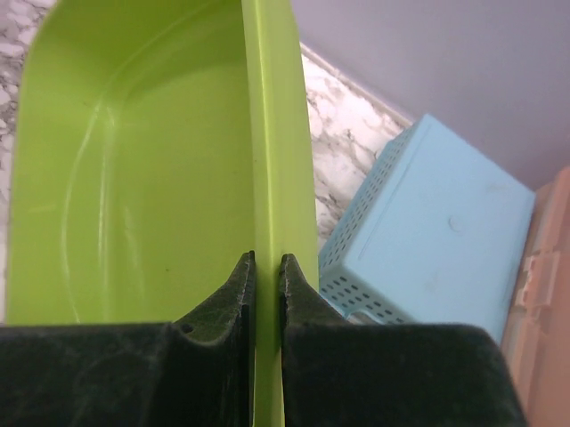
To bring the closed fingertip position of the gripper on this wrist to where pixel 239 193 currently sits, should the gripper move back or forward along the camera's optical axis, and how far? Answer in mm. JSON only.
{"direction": "forward", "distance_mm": 96}

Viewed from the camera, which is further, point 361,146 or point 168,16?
point 361,146

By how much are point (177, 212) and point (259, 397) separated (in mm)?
188

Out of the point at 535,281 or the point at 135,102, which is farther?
the point at 535,281

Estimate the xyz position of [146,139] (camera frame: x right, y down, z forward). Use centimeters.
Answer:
(-12.6, -6.9, 31.0)

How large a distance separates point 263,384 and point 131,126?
0.284 meters

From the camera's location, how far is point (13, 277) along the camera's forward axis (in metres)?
0.283

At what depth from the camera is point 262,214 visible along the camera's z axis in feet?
0.408

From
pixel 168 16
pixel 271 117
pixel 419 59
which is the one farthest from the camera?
pixel 419 59

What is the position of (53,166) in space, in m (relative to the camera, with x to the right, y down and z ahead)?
(-0.213, -0.045, 0.314)

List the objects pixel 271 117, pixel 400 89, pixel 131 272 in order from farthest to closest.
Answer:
pixel 400 89
pixel 131 272
pixel 271 117

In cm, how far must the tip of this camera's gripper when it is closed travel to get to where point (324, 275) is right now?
23.9

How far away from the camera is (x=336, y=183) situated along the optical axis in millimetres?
482

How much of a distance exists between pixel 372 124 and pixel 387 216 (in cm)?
22.0

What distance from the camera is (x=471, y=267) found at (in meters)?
0.391

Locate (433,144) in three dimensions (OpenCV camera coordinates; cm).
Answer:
(18.8, -9.2, 44.8)

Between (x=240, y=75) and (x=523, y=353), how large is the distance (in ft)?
1.208

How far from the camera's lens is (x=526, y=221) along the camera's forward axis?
0.447m

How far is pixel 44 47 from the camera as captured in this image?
29.3 cm

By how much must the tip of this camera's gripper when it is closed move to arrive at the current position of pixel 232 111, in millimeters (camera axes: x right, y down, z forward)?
(-35, -97, 108)

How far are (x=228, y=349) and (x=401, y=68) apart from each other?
1.818ft

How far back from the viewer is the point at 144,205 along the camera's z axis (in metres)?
0.302

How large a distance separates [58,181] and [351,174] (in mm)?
351

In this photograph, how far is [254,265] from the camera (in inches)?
5.01

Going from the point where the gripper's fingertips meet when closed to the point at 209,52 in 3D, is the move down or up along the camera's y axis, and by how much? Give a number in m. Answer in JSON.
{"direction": "up", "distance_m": 0.148}

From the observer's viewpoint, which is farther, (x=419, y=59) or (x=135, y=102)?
(x=419, y=59)

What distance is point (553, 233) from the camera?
40.9 cm
